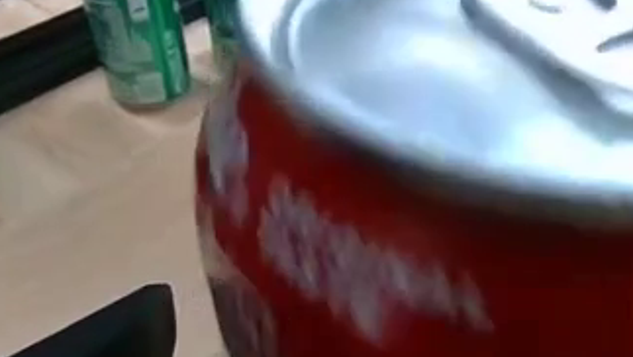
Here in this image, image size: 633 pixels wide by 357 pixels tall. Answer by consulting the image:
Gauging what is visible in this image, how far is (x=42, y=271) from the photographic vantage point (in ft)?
0.643

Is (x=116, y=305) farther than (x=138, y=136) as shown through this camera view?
No

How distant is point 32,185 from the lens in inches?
17.66

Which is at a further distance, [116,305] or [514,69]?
[116,305]

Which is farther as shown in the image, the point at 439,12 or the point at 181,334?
the point at 181,334

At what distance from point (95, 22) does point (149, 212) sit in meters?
0.306

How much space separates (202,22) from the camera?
62.1cm

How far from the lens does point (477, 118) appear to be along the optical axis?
2.55 inches

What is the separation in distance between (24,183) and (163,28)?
146 mm

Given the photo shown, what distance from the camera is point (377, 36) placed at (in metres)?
0.075

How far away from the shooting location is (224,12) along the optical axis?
51.0 centimetres

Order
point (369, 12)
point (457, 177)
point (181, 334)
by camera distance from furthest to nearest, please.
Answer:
point (181, 334) > point (369, 12) > point (457, 177)

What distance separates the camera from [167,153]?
238 millimetres

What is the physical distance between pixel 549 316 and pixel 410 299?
1.3 cm

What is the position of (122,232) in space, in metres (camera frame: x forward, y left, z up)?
(0.208, 0.062, -0.017)

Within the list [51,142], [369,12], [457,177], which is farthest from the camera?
[51,142]

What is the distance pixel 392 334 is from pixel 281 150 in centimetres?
2.2

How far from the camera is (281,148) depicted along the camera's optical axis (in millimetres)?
66

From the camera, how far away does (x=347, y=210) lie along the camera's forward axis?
6.2cm

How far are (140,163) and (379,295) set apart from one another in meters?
0.187

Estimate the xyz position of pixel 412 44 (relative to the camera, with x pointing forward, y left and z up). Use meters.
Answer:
(0.074, -0.011, 0.016)

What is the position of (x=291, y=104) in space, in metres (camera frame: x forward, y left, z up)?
(0.066, 0.002, 0.007)
